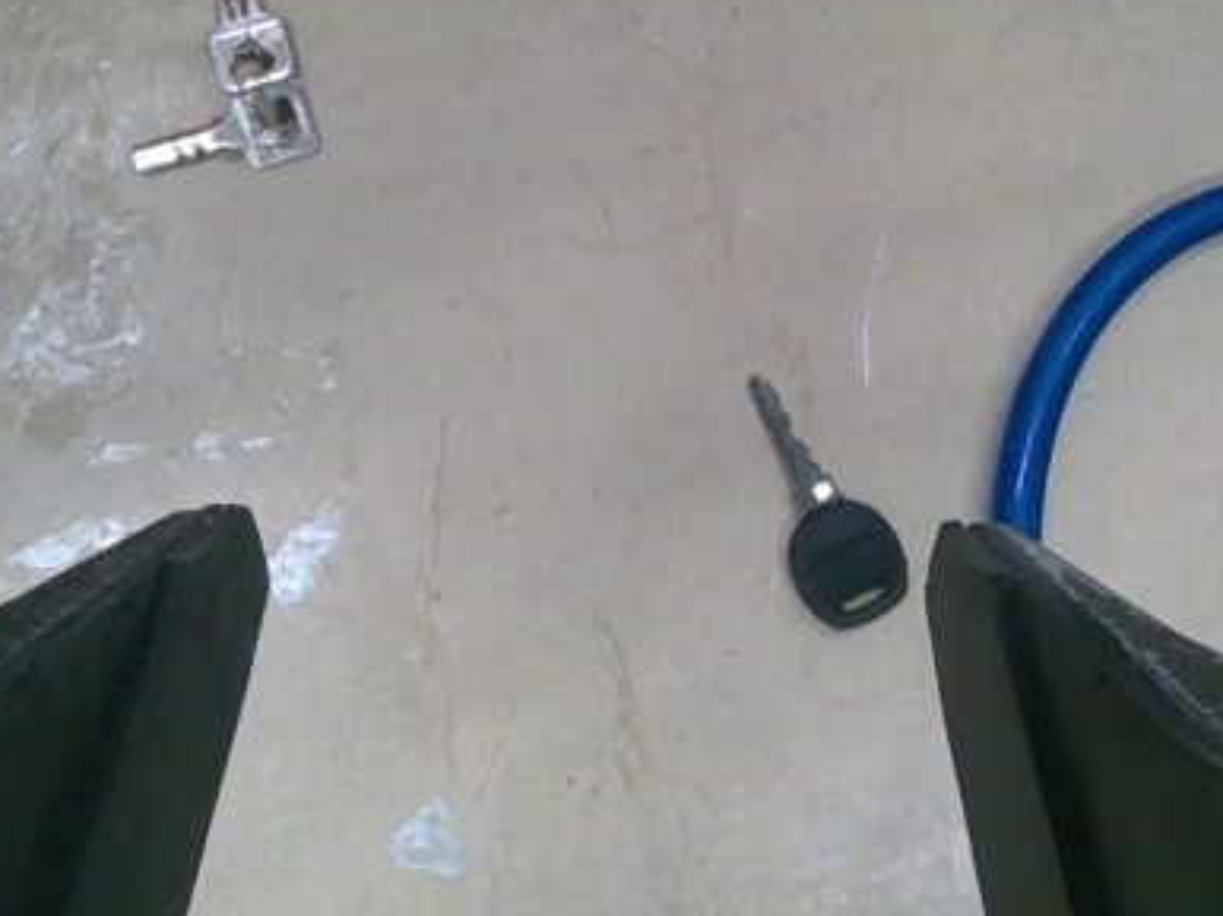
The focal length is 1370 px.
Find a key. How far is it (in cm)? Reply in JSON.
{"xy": [853, 578], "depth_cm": 32.3}
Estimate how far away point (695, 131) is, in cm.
33.4
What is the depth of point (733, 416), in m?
0.329
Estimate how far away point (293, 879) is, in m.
0.305
